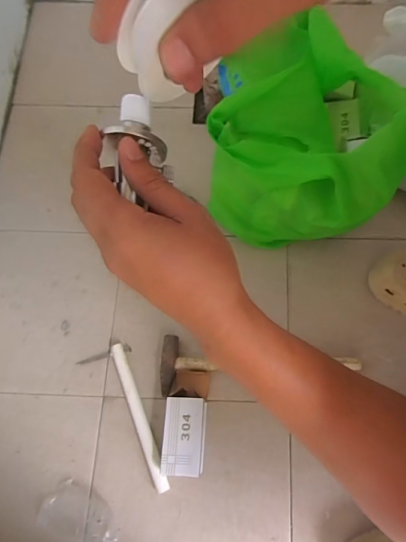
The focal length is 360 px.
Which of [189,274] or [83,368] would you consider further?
[83,368]

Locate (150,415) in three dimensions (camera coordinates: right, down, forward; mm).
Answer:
(-82, 230, 547)

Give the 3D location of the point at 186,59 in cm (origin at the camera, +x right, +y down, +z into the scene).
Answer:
(-0.7, -9.8, 19.7)

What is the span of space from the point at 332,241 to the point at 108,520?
0.572 metres

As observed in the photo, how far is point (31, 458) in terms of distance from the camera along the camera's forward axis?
529 millimetres

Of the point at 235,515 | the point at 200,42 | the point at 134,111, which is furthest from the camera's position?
the point at 235,515

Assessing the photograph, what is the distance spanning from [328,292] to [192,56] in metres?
0.493

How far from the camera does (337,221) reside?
51.7 centimetres

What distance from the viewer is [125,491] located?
0.494 metres

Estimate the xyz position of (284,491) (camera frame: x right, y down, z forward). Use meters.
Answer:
(0.124, 0.334, 0.494)

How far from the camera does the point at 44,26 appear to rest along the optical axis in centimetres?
94.2

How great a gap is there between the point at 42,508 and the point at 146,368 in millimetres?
247

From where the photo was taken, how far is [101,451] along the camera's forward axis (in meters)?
0.532

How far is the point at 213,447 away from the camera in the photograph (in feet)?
1.697

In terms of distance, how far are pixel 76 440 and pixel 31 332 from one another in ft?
0.662

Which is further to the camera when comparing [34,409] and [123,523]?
[34,409]

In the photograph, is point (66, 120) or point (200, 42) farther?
point (66, 120)

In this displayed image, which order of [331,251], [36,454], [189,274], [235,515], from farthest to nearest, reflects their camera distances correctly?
[331,251], [36,454], [235,515], [189,274]

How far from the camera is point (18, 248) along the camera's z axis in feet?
2.328

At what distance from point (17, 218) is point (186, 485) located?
570mm

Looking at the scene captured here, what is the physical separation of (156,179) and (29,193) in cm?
59.7

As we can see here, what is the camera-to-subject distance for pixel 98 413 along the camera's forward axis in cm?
55.8

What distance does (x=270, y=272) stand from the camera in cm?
64.4
